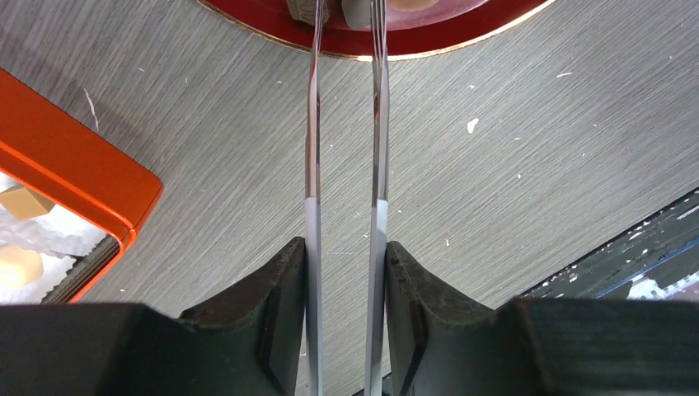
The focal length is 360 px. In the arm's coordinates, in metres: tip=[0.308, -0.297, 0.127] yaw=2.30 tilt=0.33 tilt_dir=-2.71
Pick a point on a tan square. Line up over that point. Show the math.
Tan square: pixel (25, 202)
Where the gripper would land: (329, 142)
Gap right in the picture ≈ -0.193 m
Gap up in the picture ≈ -0.024 m
Picture right, in the arm's axes = (cos(yaw), sin(yaw)) = (cos(2.30), sin(2.30)) = (-0.666, 0.746)
Picture up, in the arm's axes = (-sin(yaw), cos(yaw)) = (-0.746, -0.666)
Move = gap right * picture right + gap up * picture up = -0.193 * (-0.666, 0.746) + (-0.024) * (-0.746, -0.666) = (0.146, -0.128) m
New position = tip + move = (0.308, -0.297) + (0.146, -0.128) = (0.454, -0.425) m
Distance to move = sqrt(0.146^2 + (-0.128)^2) = 0.194 m
Lined up to begin with (within 0.02 m)? 0.194 >= 0.02, so no
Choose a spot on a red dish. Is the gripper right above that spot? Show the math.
Red dish: pixel (435, 30)
Where the gripper would land: (329, 142)
Gap right in the picture ≈ 0.060 m
Gap up in the picture ≈ 0.070 m
Picture right, in the arm's axes = (cos(yaw), sin(yaw)) = (cos(2.30), sin(2.30)) = (-0.666, 0.746)
Picture up, in the arm's axes = (-sin(yaw), cos(yaw)) = (-0.746, -0.666)
Move = gap right * picture right + gap up * picture up = 0.060 * (-0.666, 0.746) + 0.070 * (-0.746, -0.666) = (-0.092, -0.002) m
New position = tip + move = (0.308, -0.297) + (-0.092, -0.002) = (0.216, -0.299) m
Distance to move = sqrt((-0.092)^2 + (-0.002)^2) = 0.092 m
Lined up (within 0.02 m)? 0.092 >= 0.02, so no
